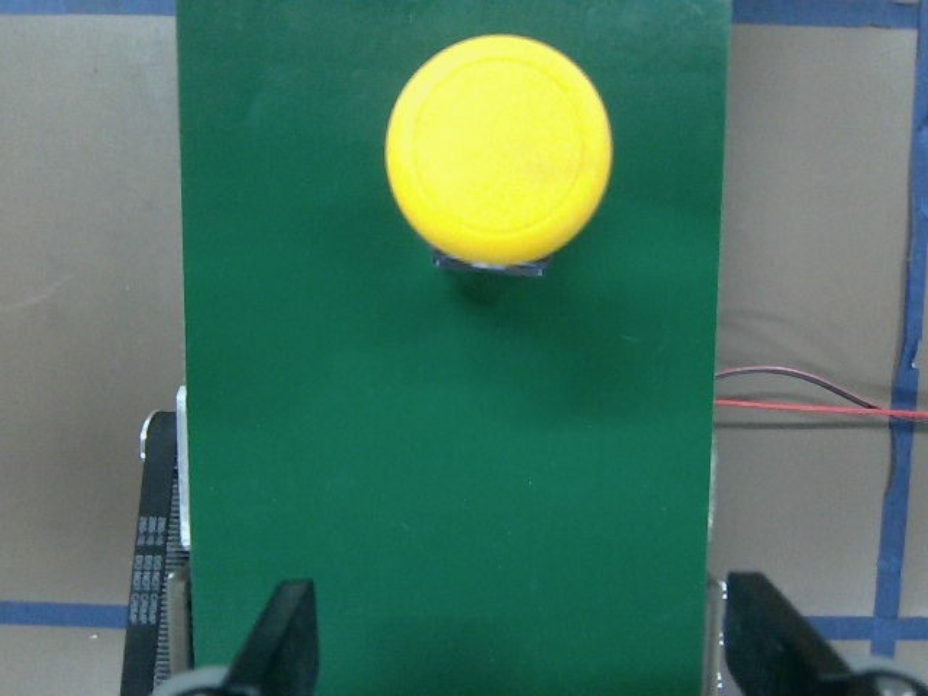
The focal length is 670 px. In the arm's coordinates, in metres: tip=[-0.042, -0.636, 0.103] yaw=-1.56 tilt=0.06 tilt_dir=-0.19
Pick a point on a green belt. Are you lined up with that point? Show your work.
Green belt: pixel (437, 480)
Going straight down, the gripper lands at: (507, 545)
Offset right in the picture ~ -0.020 m
Offset up in the picture ~ 0.019 m
Picture right, in the arm's axes = (cos(yaw), sin(yaw)) = (cos(-1.56), sin(-1.56)) = (0.011, -1.000)
Picture up, in the arm's axes = (-sin(yaw), cos(yaw)) = (1.000, 0.011)
Move = offset right * picture right + offset up * picture up = -0.020 * (0.011, -1.000) + 0.019 * (1.000, 0.011) = (0.019, 0.020) m
Target = tip + move = (-0.042, -0.636) + (0.019, 0.020) = (-0.023, -0.616) m
Distance to move = sqrt(0.019**2 + 0.020**2) = 0.028 m
Lined up (within 0.02 m)? 0.028 >= 0.02, so no
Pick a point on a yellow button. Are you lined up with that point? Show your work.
Yellow button: pixel (499, 148)
Going straight down, the gripper lands at: (507, 545)
Offset right in the picture ~ -0.003 m
Offset up in the picture ~ 0.098 m
Picture right, in the arm's axes = (cos(yaw), sin(yaw)) = (cos(-1.56), sin(-1.56)) = (0.011, -1.000)
Picture up, in the arm's axes = (-sin(yaw), cos(yaw)) = (1.000, 0.011)
Move = offset right * picture right + offset up * picture up = -0.003 * (0.011, -1.000) + 0.098 * (1.000, 0.011) = (0.098, 0.004) m
Target = tip + move = (-0.042, -0.636) + (0.098, 0.004) = (0.056, -0.632) m
Distance to move = sqrt(0.098**2 + 0.004**2) = 0.098 m
Lined up (within 0.02 m)? 0.098 >= 0.02, so no
